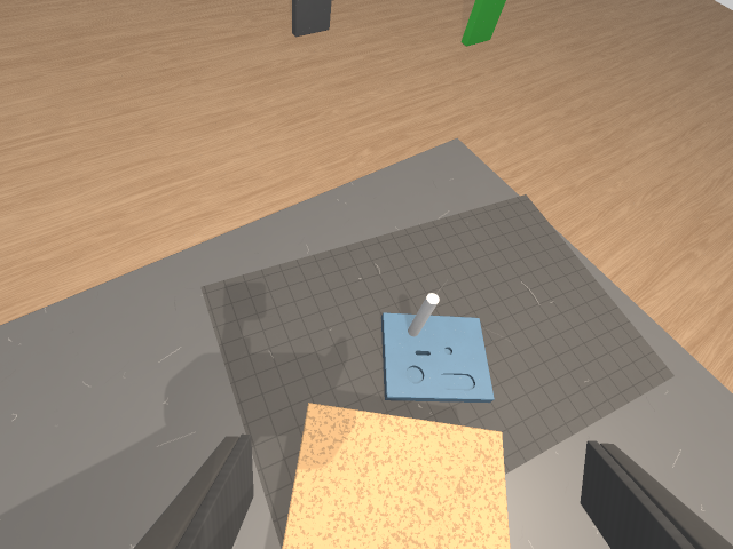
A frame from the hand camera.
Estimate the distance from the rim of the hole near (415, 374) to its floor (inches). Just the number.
0.2
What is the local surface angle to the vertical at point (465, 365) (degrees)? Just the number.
90
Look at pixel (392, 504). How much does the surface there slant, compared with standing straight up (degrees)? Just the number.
90
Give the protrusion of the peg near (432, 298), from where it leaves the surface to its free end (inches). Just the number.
2.8
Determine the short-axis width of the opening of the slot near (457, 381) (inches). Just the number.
0.6
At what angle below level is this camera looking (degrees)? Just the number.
56
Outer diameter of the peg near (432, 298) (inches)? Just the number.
0.5
